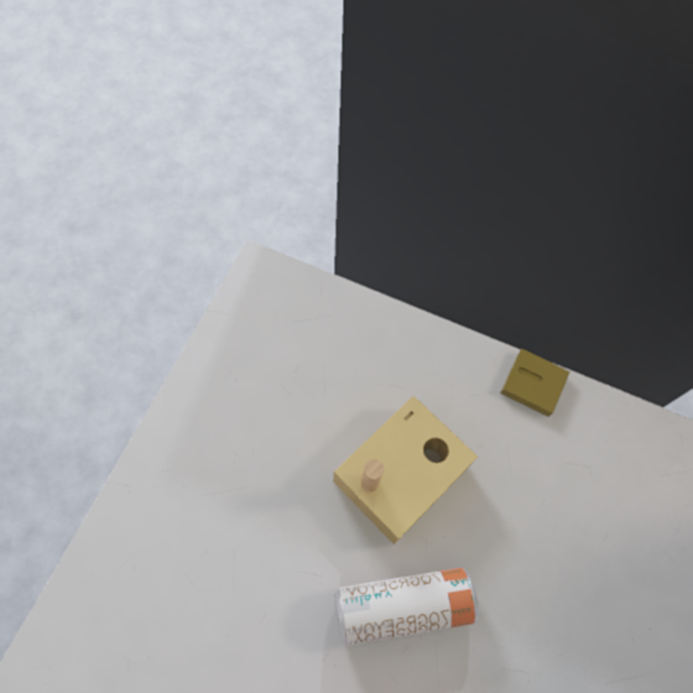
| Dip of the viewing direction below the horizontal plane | 67 deg |
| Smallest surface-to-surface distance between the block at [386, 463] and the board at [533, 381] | 91 millimetres |
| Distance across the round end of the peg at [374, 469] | 18 millimetres |
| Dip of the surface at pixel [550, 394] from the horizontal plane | 0 deg |
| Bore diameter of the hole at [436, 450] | 27 millimetres |
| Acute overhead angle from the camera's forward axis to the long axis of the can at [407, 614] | 77 deg |
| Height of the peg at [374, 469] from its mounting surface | 65 millimetres |
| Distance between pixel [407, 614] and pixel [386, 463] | 145 millimetres |
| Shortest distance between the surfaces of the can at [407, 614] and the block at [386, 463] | 34 millimetres |
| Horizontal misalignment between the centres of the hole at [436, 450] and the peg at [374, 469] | 77 millimetres |
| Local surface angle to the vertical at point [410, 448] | 90 deg |
